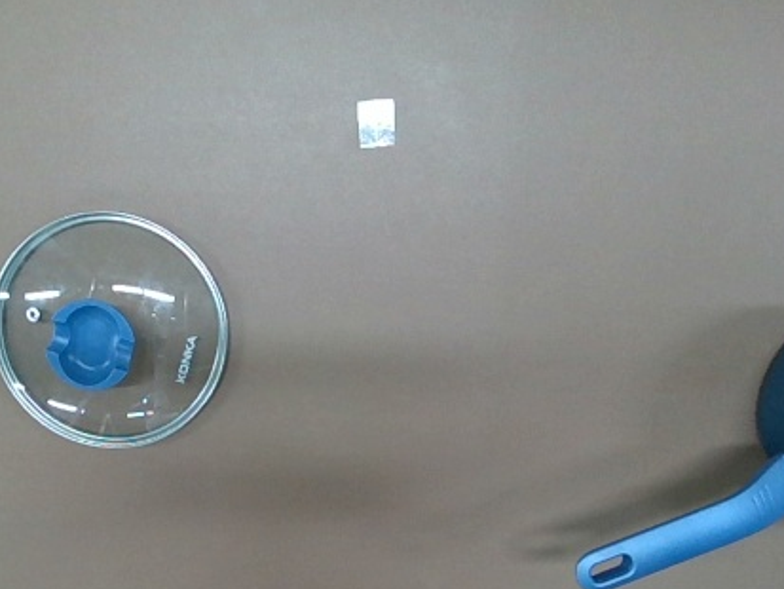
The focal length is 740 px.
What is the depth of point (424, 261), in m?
0.52
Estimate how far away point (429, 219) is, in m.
0.51
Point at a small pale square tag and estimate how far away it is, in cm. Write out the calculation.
Position in the image: (376, 122)
Edges: (376, 99), (376, 147)
Size in pixels = 147 - 99 = 48 px
Real size: about 3.1 cm
Depth = focal length * real size / size in pixels = 740 * 3.1 / 48 = 47.8 cm
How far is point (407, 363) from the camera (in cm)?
54.0
